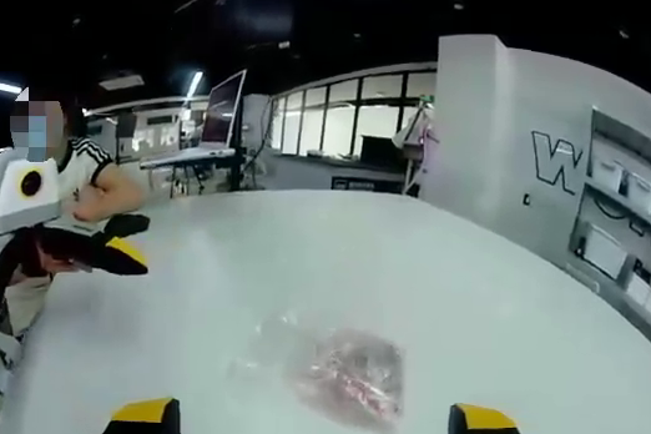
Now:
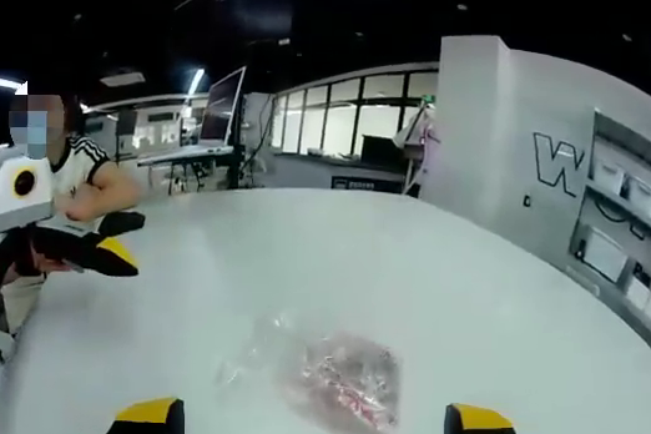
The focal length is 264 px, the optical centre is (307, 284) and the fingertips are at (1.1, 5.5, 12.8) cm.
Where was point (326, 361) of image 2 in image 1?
[333, 354]
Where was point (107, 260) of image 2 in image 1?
[117, 258]
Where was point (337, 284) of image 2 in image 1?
[341, 283]
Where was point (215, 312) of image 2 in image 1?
[222, 311]
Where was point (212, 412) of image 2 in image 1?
[222, 406]
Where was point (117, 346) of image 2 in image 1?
[124, 345]
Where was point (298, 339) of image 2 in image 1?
[307, 336]
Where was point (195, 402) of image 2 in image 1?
[196, 400]
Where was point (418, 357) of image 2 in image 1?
[421, 350]
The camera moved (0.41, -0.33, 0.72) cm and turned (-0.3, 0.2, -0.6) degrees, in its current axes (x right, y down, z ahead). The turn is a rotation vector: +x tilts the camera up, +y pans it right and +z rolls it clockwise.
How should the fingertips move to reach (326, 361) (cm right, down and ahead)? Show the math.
Same point in image 1: (333, 354)
Lens distortion: small
With the camera's turn undone = (333, 354) rotated by (0.3, -0.2, 0.6) degrees = (331, 353)
Disparity in y = 353 - 361 = -8 px, too small to triangulate
Depth ~ 20.4 cm
Right of the camera ~ 1.5 cm
Down from the camera ~ 6.1 cm
From the fingertips = (right, down, depth) - fingertips = (1.5, 6.1, 20.4) - (1.1, 5.5, 12.8) = (0.4, 0.6, 7.6) cm
Between the fingers? no
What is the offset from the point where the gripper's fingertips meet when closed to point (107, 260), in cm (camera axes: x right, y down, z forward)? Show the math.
Same point in image 1: (117, 258)
Lens distortion: too large to triangulate
Depth ~ 20.9 cm
Right of the camera ~ -20.1 cm
Down from the camera ~ -2.5 cm
From the fingertips = (right, down, depth) - fingertips = (-20.1, -2.5, 20.9) - (1.1, 5.5, 12.8) = (-21.2, -8.0, 8.1) cm
Between the fingers? no
